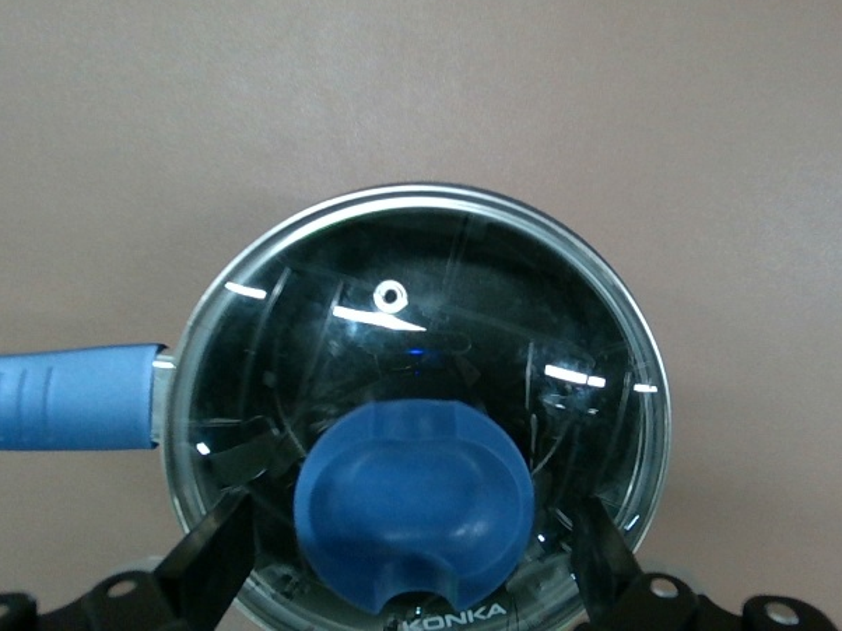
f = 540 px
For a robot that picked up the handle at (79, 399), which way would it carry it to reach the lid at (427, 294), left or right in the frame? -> right
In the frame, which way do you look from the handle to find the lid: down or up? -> up
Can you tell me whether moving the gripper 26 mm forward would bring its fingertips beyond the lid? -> yes
